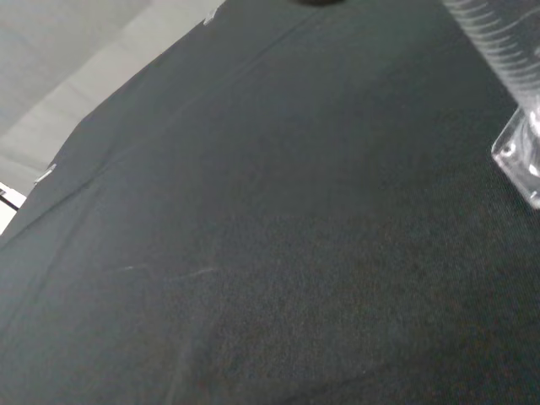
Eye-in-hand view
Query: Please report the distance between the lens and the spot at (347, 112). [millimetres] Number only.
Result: 295
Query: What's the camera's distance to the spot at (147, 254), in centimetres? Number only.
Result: 34.9
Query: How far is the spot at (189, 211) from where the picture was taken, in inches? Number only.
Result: 13.8
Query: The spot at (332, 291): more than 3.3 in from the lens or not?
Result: yes
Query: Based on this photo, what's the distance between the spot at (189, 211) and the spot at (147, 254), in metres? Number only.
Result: 0.040
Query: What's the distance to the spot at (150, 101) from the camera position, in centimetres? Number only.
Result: 65.5
